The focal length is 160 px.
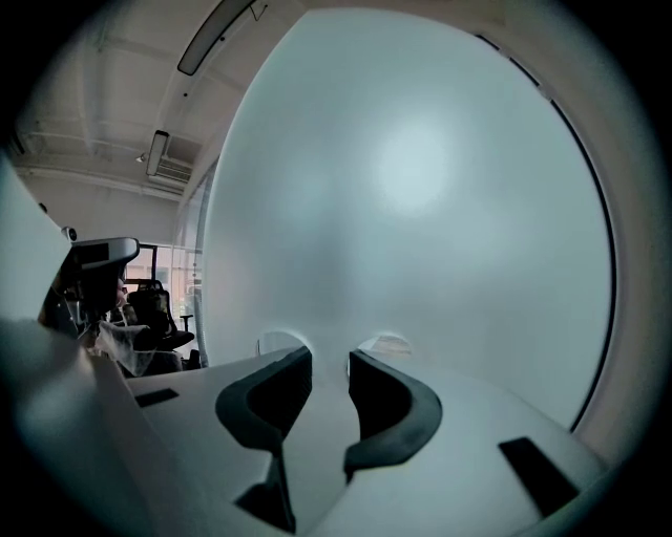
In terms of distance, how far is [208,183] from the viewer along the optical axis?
1324 millimetres
